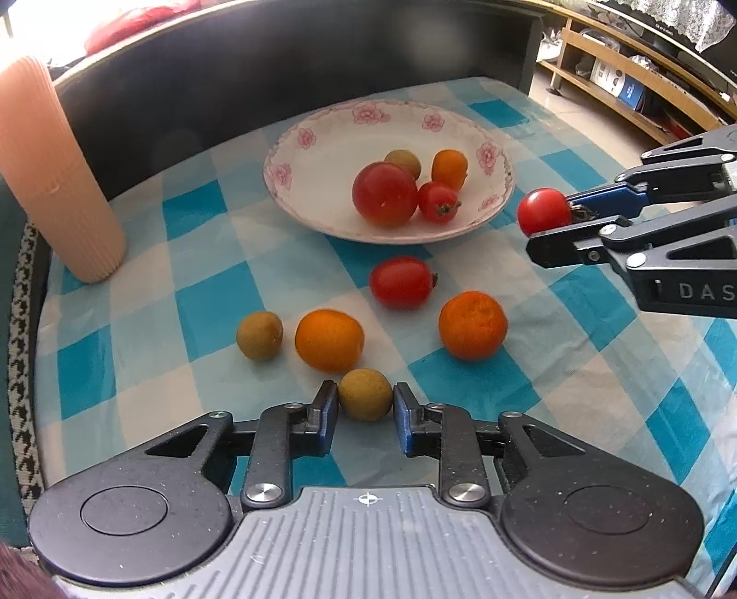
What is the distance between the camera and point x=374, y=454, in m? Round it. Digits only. 0.16
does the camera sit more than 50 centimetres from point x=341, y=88 no
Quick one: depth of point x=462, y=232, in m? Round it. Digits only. 0.19
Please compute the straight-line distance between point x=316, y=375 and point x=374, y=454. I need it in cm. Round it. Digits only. 5
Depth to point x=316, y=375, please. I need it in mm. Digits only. 182
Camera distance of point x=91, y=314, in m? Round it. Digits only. 0.20
